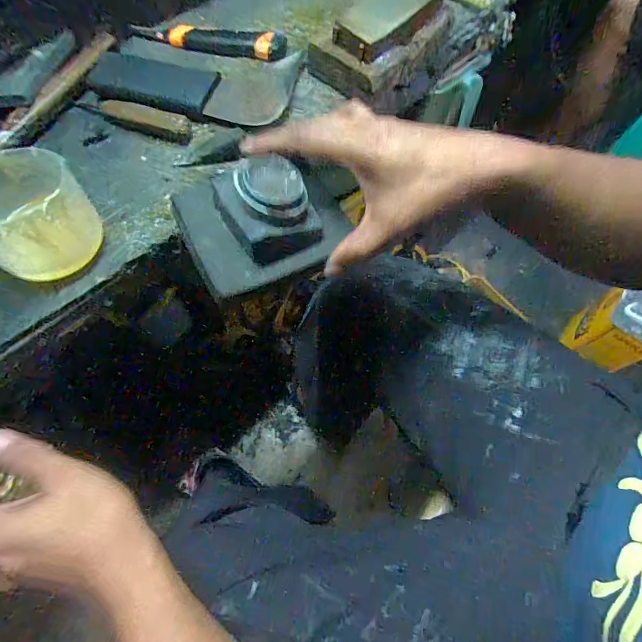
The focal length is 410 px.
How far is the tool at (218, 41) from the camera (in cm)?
48.5
